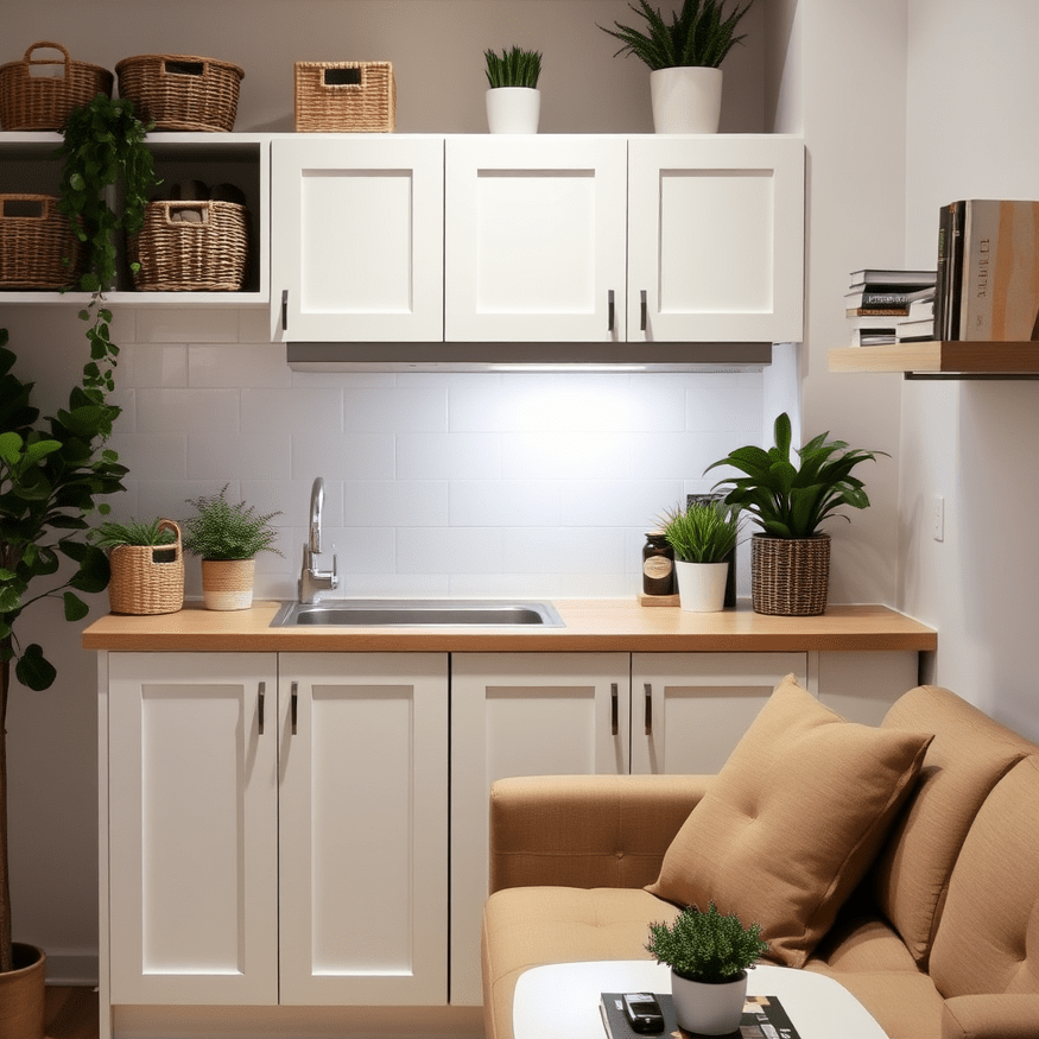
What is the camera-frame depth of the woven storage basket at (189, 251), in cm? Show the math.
Opposite edges: (129, 244), (249, 244)
True size across the line of sight ≈ 28.8 cm
Apparent size = 249 - 129 = 120 px
Focal length ≈ 1500 px
Distance = focal length × true size / apparent size = 1500 × 28.8 / 120 = 360.0 cm
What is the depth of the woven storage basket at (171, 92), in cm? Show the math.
Opposite edges: (118, 91), (239, 91)
True size across the line of sight ≈ 29.3 cm
Apparent size = 239 - 118 = 121 px
Distance = focal length × true size / apparent size = 1500 × 29.3 / 121 = 363.2 cm
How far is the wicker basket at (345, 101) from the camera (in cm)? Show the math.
Opposite edges: (294, 96), (395, 96)
True size across the line of sight ≈ 24.3 cm
Apparent size = 395 - 294 = 101 px
Distance = focal length × true size / apparent size = 1500 × 24.3 / 101 = 360.9 cm
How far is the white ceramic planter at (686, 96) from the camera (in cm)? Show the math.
Opposite edges: (651, 99), (721, 99)
True size across the line of sight ≈ 16.9 cm
Apparent size = 721 - 651 = 70 px
Distance = focal length × true size / apparent size = 1500 × 16.9 / 70 = 362.1 cm
